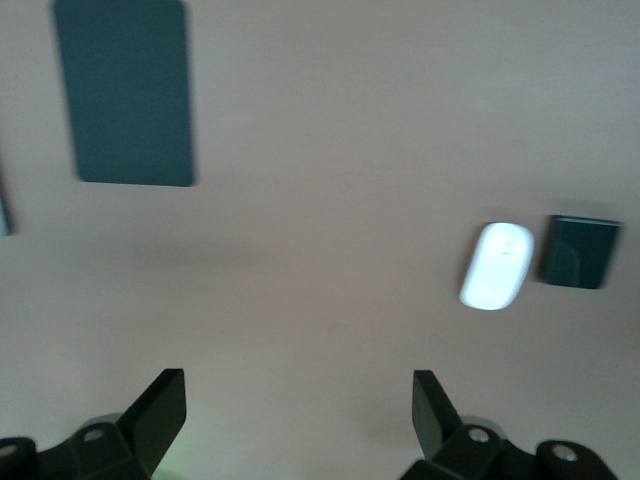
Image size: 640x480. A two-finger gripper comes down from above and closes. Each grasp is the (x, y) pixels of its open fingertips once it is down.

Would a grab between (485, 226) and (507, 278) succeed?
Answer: No

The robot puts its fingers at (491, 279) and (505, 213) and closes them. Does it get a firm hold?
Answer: No

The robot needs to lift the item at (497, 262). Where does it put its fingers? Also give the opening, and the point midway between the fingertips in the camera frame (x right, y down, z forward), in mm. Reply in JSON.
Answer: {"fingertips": [[467, 233], [529, 261]], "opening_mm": 83, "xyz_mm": [211, 4, 464]}

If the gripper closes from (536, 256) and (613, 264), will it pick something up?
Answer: Yes

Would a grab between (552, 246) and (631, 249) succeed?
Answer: No

